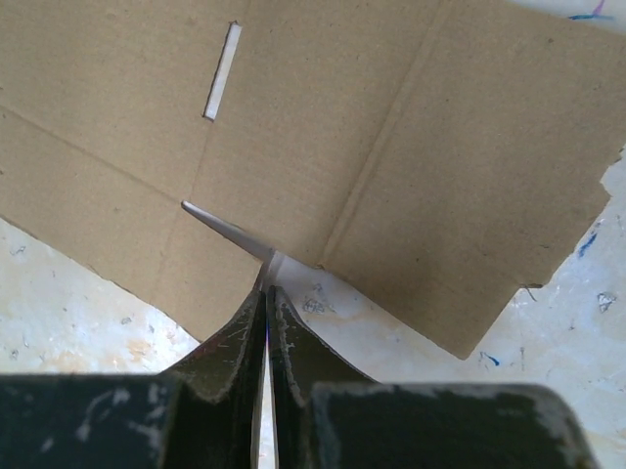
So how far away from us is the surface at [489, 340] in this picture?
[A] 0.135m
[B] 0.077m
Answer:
A
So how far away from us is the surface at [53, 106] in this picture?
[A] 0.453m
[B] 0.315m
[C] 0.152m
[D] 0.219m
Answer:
C
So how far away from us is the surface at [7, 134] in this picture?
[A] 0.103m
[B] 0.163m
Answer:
B
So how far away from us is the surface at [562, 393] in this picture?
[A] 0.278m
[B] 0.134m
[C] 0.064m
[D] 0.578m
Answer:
B
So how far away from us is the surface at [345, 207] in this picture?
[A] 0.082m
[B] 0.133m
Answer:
B
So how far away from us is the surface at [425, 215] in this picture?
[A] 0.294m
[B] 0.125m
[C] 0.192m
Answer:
B
